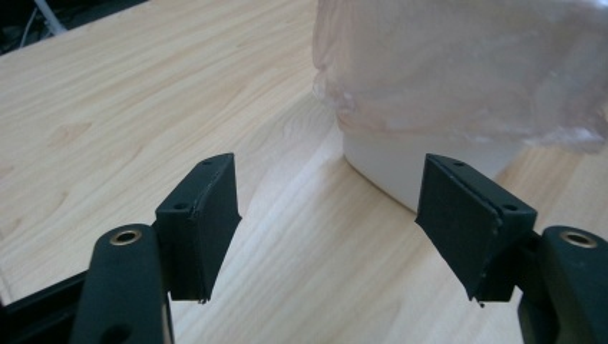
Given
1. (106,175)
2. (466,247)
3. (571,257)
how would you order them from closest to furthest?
(571,257) → (466,247) → (106,175)

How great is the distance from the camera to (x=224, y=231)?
9.3 centimetres

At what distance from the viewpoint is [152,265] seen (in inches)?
2.43

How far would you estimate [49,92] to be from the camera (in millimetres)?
310

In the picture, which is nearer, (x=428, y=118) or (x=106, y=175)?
(x=428, y=118)

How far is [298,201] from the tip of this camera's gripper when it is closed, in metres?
0.123

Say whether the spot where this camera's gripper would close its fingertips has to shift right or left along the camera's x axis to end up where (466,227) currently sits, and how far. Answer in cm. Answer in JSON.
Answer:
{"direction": "right", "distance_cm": 3.4}

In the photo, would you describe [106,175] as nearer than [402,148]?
No

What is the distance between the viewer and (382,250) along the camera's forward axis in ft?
0.685

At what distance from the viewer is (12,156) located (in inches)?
10.26

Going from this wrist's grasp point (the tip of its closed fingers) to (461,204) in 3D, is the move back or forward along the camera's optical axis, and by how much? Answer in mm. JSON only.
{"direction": "back", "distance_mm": 26}

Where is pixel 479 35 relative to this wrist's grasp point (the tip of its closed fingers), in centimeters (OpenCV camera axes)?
(5.9, -5.6, 1.0)

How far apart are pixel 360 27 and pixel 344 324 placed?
0.164 meters

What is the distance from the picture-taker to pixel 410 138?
0.174m

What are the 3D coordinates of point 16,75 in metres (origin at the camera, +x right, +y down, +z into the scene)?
(-0.305, -0.103, 0.328)

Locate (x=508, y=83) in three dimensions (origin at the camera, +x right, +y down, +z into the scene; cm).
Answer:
(8.4, -3.6, 12.7)

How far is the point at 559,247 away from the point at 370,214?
0.162m

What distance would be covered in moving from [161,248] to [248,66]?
292 mm

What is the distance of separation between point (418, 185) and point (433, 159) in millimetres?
108

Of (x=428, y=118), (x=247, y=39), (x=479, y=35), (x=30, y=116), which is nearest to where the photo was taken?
(x=479, y=35)

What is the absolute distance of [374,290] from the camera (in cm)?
19.3

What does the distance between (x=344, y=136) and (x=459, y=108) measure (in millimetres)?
103

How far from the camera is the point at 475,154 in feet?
0.506

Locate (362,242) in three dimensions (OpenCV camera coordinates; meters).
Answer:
(0.039, 0.048, 0.212)

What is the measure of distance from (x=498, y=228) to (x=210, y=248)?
0.233ft

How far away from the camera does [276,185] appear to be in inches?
9.47

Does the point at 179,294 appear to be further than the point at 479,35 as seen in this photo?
No
